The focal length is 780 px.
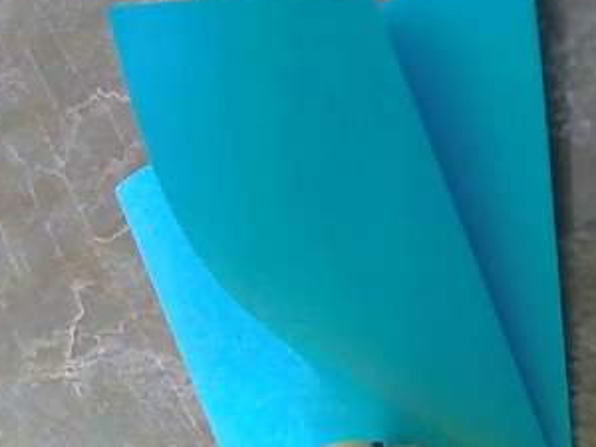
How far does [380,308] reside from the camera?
0.241 ft

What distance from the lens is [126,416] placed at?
14.5cm

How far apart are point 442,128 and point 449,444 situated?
0.111 ft

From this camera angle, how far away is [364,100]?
0.068 metres

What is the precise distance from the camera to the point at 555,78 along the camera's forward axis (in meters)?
0.062

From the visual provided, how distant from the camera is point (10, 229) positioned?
15.7cm

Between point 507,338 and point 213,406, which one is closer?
point 507,338

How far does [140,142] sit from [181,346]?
0.104 feet

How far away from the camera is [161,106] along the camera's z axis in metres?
0.069

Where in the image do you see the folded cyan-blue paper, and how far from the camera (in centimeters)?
(344, 233), 7.1 centimeters

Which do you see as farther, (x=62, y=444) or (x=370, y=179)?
(x=62, y=444)

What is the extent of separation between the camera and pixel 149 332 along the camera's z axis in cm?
12.9

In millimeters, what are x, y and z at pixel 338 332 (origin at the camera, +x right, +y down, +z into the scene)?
(4, 11, 76)

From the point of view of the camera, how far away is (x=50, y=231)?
144 millimetres

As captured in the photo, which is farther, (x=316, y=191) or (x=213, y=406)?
(x=213, y=406)

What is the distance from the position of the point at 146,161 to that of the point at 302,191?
4.9 centimetres

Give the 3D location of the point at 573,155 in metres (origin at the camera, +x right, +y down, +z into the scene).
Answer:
(0.023, -0.006, 0.063)

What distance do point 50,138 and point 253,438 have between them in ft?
0.197
